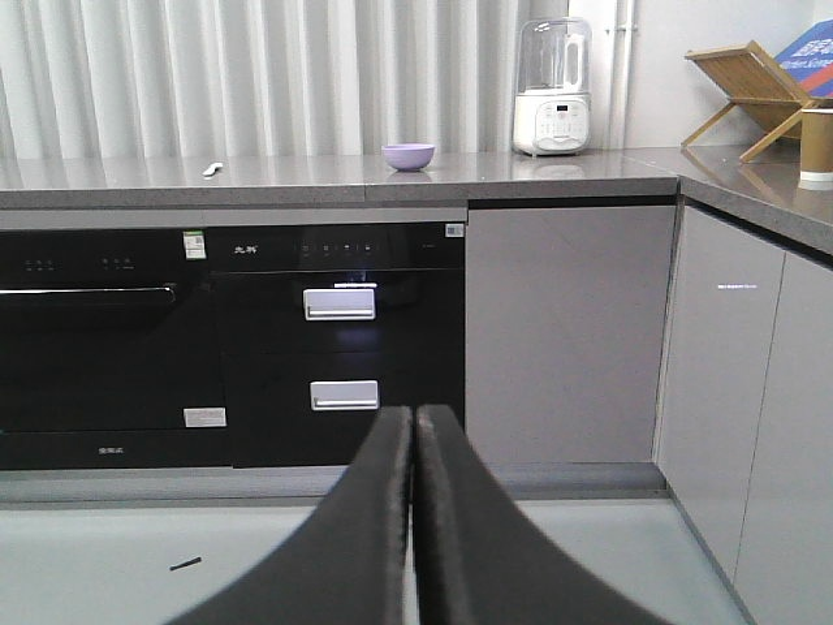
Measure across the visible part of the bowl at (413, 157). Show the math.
Actual span ~ 11.7 cm
Endpoints: (384, 157), (432, 157)
Span in pixels = 432 - 384 = 48 px
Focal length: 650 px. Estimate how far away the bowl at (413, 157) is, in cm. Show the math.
Depth = focal length * actual span / span in pixels = 650 * 11.7 / 48 = 158.4 cm
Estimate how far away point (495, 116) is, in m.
2.022
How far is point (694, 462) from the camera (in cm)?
138.2
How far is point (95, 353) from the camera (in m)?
1.550
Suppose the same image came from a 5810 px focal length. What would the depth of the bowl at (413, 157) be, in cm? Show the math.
Depth = focal length * actual span / span in pixels = 5810 * 11.7 / 48 = 1416.2 cm
